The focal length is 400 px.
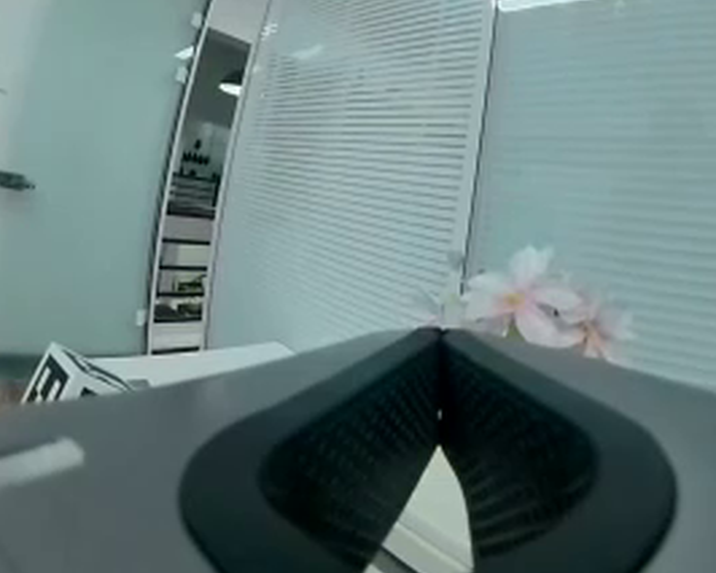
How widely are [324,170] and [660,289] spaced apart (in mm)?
881

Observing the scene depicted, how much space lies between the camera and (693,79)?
43.7 cm

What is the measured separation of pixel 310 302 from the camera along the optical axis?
1.175m

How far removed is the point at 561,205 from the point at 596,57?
27.9 cm

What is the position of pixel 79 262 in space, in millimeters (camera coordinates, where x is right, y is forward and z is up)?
(-1513, 2139, 37)

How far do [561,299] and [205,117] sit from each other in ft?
10.972

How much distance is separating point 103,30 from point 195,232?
1.443 meters

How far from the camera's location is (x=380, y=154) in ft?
3.134

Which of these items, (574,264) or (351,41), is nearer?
(574,264)

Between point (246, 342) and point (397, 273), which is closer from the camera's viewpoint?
point (397, 273)

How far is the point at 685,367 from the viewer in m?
0.520

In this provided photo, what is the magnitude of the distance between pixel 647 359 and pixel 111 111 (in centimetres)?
247.4

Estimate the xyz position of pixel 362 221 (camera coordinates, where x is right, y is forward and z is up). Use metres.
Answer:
(0.008, 1.012, 0.156)

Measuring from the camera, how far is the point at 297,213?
121.5cm

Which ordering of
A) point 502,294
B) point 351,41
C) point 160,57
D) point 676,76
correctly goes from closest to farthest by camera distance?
1. point 502,294
2. point 676,76
3. point 351,41
4. point 160,57

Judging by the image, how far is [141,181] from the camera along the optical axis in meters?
2.172

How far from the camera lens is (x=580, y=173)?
1.980ft

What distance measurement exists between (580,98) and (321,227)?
750 millimetres

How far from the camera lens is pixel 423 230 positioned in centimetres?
86.9

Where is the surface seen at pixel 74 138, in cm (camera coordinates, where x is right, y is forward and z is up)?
(-152.4, 190.8, 64.7)

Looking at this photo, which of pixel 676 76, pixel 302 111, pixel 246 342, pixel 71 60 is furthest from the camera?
pixel 71 60

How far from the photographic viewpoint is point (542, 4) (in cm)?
60.0

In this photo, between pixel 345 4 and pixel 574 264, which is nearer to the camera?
pixel 574 264
